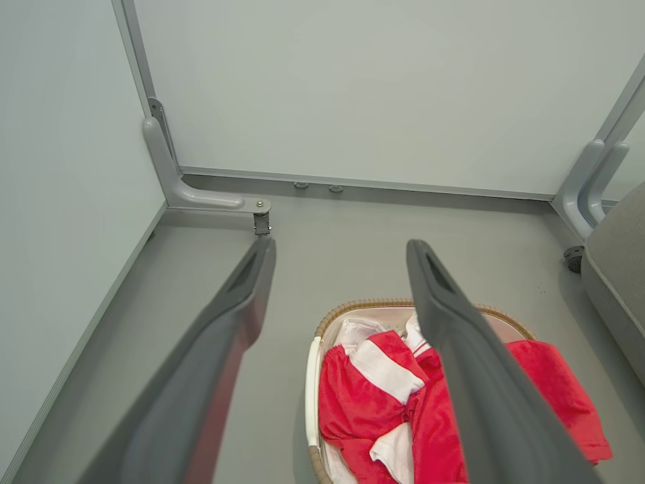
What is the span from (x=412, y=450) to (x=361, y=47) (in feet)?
2.068

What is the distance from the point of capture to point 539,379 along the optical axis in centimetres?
38.5

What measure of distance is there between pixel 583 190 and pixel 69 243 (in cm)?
105.0

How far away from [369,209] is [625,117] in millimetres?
600

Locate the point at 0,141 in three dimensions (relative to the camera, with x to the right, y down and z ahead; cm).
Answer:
(-31.0, -9.6, 30.5)

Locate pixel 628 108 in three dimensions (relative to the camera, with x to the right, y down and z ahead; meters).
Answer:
(0.659, -0.287, 0.650)

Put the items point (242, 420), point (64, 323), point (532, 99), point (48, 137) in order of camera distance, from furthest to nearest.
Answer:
point (532, 99), point (242, 420), point (64, 323), point (48, 137)

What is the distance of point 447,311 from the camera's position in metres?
0.079

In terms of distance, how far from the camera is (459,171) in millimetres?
765

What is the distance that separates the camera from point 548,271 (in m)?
0.713

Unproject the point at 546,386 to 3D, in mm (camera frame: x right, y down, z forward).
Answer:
(264, 171, 375)

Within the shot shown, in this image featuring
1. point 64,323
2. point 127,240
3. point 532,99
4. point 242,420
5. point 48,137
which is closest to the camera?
point 48,137

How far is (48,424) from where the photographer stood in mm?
455

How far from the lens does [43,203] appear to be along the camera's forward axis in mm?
367

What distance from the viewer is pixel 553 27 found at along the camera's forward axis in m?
0.553

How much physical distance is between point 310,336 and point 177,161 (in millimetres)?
508

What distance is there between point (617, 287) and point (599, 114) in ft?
1.275

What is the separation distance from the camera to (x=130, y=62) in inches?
19.74

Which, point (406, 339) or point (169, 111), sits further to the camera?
point (169, 111)

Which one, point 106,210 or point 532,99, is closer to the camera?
point 106,210

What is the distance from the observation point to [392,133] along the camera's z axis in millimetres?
703

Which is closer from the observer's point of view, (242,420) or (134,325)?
(242,420)

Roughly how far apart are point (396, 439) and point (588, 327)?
20.00 inches
